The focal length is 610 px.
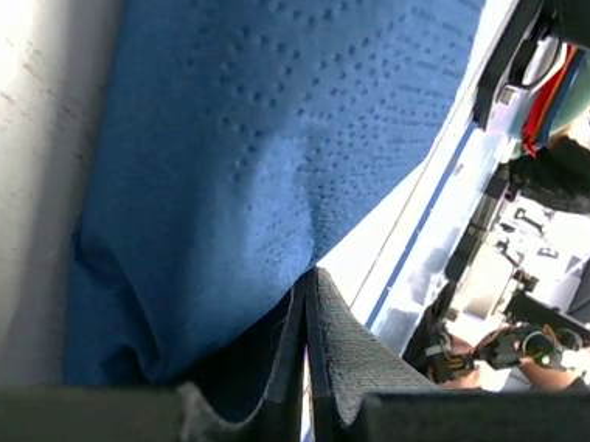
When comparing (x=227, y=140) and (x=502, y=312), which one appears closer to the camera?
(x=227, y=140)

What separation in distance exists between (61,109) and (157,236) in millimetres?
20

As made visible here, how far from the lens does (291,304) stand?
0.112 m

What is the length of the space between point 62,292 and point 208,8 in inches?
1.92

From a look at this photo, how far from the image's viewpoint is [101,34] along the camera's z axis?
74 mm

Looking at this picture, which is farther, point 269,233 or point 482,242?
point 482,242

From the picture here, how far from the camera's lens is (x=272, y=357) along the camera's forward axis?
0.090 metres

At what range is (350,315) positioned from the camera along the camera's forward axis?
10.8cm

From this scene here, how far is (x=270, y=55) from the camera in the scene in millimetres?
69

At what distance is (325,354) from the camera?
9.0 cm

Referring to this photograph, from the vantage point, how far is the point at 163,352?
9.1 cm

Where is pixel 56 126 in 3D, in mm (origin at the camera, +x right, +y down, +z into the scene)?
(-29, -11, 74)

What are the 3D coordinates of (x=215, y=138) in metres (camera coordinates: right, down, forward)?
(-0.010, -0.010, 0.074)

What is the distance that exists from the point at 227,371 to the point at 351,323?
1.08 inches

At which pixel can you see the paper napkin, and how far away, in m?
(291, 59), 0.070 m

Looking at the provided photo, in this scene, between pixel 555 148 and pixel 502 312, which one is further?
pixel 555 148

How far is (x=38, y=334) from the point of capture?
0.089m

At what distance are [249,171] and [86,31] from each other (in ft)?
0.083
